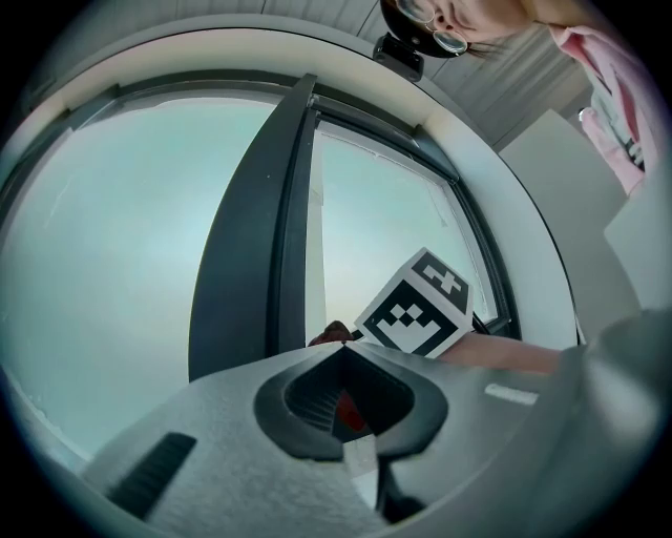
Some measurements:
Is the spot at pixel [289, 128] nearer the camera than the spot at pixel [424, 227] is? Answer yes or no.
Yes
Is the spot at pixel [268, 221] nearer the camera than the spot at pixel [378, 358] is? Answer yes or no.
No
Is the spot at pixel [278, 207] nearer the camera than the spot at pixel [263, 388] is? Answer yes or no.
No
Along the viewing direction, how far away is the spot at pixel [341, 388]? I need it in cm.
9.8
What is the distance between the spot at pixel [341, 388] and the spot at pixel [289, 128], measured point to point? I need it in cm.
46.6
